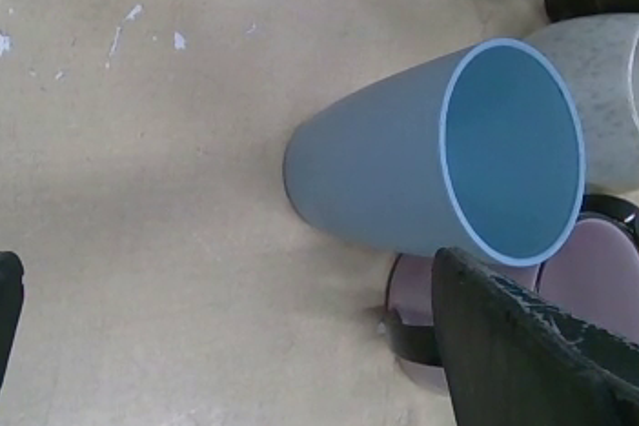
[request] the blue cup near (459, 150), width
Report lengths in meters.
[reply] 0.066
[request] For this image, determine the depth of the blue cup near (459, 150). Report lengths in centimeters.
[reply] 30.3
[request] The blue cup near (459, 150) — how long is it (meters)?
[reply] 0.119
